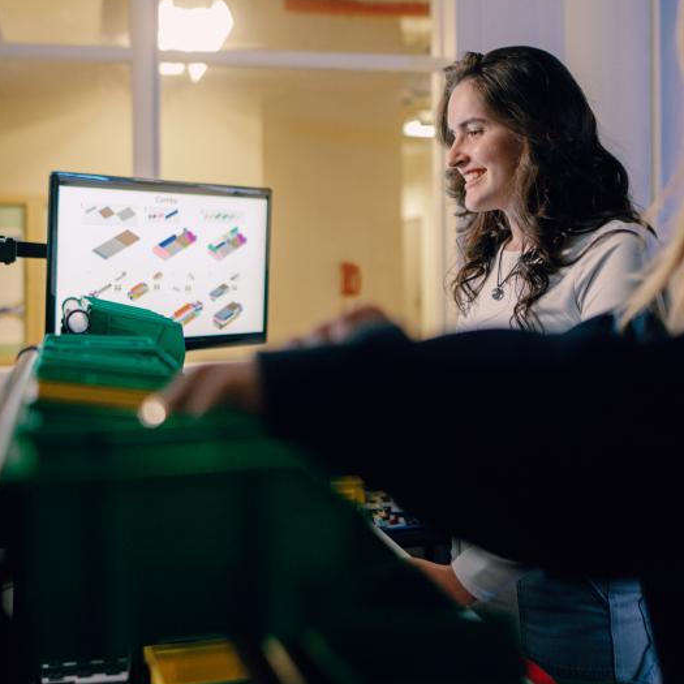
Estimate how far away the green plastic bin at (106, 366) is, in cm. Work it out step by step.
Opposite edges: (37, 356), (179, 367)
True size ≈ 10.8 cm
Apparent size = sqrt((179 - 37)^2 + (367 - 356)^2) = 142 px
Focal length ≈ 800 px
Depth = focal length * true size / apparent size = 800 * 10.8 / 142 = 60.8 cm
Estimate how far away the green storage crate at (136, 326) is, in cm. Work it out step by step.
Opposite edges: (86, 308), (186, 348)
True size ≈ 14.8 cm
Apparent size = sqrt((186 - 86)^2 + (348 - 308)^2) = 108 px
Depth = focal length * true size / apparent size = 800 * 14.8 / 108 = 109.6 cm
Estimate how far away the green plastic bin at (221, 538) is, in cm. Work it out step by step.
Opposite edges: (13, 579), (390, 552)
True size ≈ 21.1 cm
Apparent size = sqrt((390 - 13)^2 + (579 - 552)^2) = 378 px
Depth = focal length * true size / apparent size = 800 * 21.1 / 378 = 44.7 cm
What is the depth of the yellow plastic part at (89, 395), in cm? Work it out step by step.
Opposite edges: (37, 390), (147, 400)
True size ≈ 7.3 cm
Apparent size = sqrt((147 - 37)^2 + (400 - 390)^2) = 110 px
Depth = focal length * true size / apparent size = 800 * 7.3 / 110 = 53.1 cm
